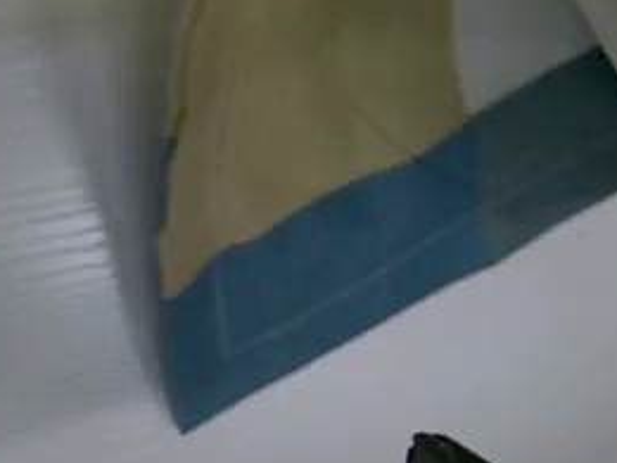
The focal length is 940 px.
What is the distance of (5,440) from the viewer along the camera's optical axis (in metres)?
0.233

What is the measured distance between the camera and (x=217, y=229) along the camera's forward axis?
0.245 m

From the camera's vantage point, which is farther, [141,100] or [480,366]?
[480,366]

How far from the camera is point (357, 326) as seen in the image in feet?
0.954

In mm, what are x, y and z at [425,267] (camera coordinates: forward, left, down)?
(301, -36, 12)

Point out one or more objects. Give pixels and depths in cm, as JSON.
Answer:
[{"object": "pillowcase", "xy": [340, 193], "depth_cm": 26.8}]

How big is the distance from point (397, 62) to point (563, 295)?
0.129m

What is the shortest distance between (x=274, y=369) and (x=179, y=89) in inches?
3.69

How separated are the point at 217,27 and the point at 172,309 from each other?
0.243 feet

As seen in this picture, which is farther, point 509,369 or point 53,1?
point 509,369

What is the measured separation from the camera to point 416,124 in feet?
0.909

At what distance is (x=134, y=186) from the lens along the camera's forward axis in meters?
0.232

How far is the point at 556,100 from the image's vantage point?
310mm

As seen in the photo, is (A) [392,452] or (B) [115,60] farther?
(A) [392,452]

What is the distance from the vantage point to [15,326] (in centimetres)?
22.4

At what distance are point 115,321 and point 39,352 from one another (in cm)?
2.2

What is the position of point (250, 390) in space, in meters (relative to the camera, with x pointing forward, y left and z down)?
(0.275, 0.017, 0.047)

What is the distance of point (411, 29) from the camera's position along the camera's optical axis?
0.264m
